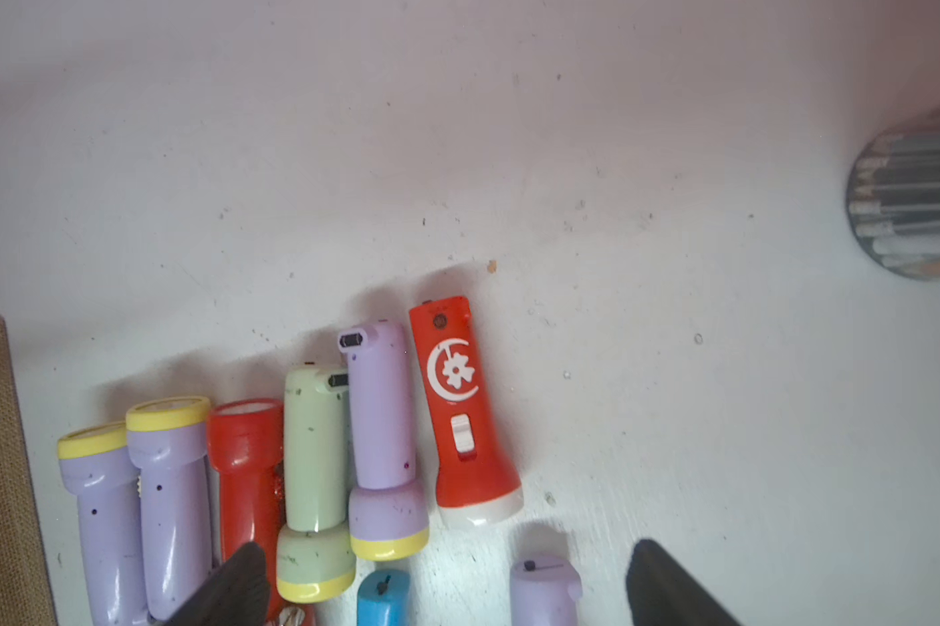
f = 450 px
How far must you still advance to be level with the white emblem at pixel (459, 371)? Reply in plain English.
146 millimetres ahead.
Which way, and how far, should the hand shift sideways to be centered on the white emblem at pixel (459, 371)? Reply in plain English.
Maybe 4 millimetres right.
